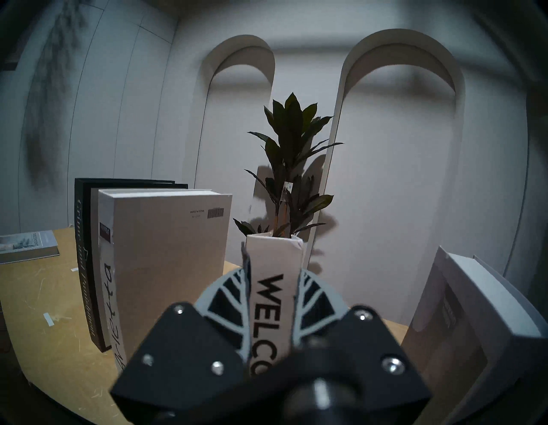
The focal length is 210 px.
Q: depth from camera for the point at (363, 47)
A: 1.271 m.
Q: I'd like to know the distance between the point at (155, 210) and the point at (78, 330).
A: 0.316 m.
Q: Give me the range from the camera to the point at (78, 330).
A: 0.289 m.
